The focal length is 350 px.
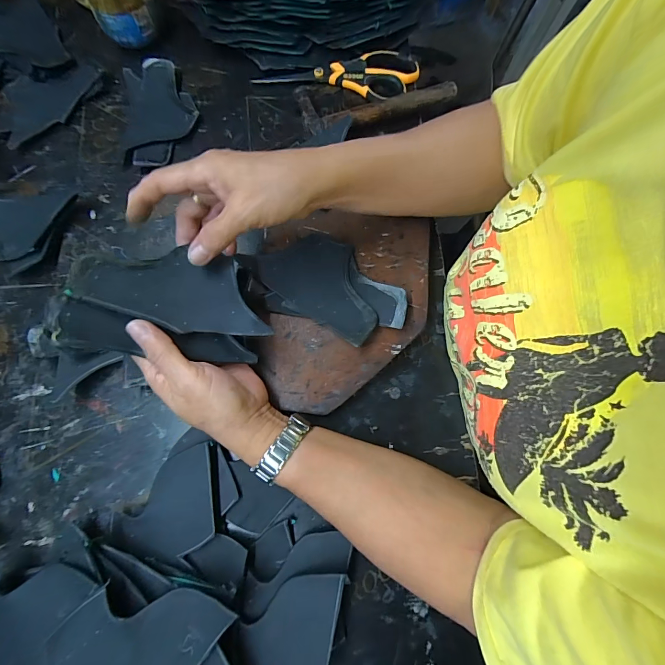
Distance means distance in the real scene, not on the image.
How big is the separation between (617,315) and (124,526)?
1.245 ft

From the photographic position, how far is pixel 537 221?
214mm

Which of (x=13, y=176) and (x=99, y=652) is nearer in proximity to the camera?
(x=99, y=652)

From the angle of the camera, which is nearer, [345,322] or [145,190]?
[145,190]

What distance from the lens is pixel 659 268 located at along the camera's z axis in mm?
160

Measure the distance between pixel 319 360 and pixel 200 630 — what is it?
0.701 feet

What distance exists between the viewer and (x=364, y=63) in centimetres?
43.8

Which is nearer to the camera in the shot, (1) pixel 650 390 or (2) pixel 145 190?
(1) pixel 650 390

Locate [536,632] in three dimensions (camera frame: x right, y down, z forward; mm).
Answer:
(103, 152, 178)

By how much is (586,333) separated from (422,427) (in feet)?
0.571

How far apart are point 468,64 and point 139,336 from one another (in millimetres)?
1634

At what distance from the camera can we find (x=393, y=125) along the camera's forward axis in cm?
41.6

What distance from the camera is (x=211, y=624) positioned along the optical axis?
0.801 ft

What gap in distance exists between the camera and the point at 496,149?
0.292 metres

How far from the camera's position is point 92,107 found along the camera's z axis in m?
0.430

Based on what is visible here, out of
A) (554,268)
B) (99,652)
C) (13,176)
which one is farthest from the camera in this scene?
(13,176)

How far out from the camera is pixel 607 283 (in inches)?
7.17

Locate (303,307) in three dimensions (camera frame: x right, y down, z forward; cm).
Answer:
(-2.8, -2.4, 33.3)

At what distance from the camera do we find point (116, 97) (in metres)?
0.435

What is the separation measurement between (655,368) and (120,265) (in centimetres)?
33.0

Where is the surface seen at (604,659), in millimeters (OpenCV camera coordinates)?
(113, 137, 147)

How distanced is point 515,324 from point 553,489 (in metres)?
0.101

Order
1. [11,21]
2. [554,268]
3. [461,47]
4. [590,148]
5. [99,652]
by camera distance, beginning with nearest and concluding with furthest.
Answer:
[590,148]
[554,268]
[99,652]
[11,21]
[461,47]
